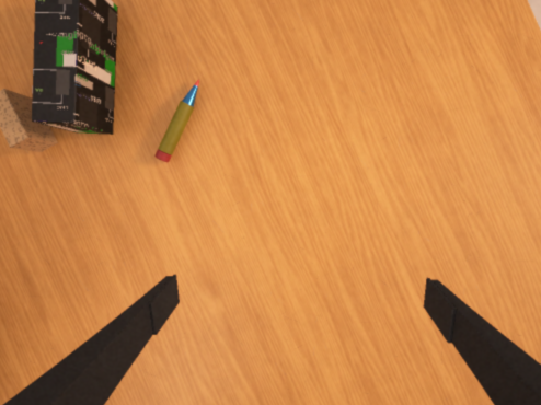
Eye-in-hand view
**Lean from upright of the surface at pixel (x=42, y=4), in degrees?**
90°

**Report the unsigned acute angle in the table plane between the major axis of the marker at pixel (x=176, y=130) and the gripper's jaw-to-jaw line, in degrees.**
63°

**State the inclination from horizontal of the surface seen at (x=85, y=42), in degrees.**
90°

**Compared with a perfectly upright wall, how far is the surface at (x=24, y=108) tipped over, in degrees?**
0°

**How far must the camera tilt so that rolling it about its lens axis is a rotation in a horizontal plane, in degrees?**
7°

